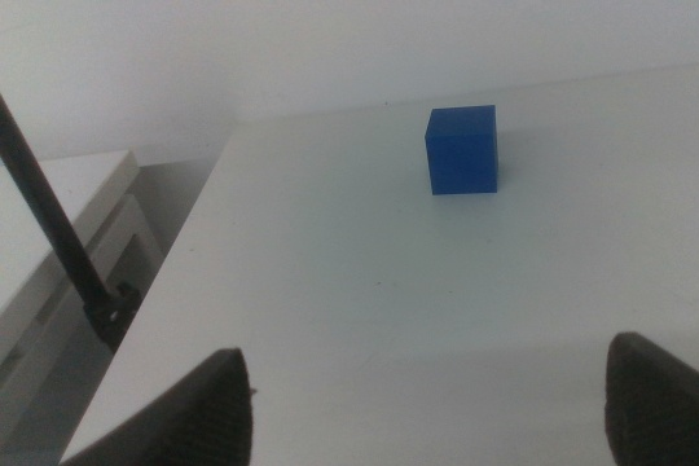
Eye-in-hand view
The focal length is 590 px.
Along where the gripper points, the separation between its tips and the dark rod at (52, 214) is 28.7 cm.
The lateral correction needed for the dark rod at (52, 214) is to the left.
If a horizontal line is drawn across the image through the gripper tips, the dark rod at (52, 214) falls above it.
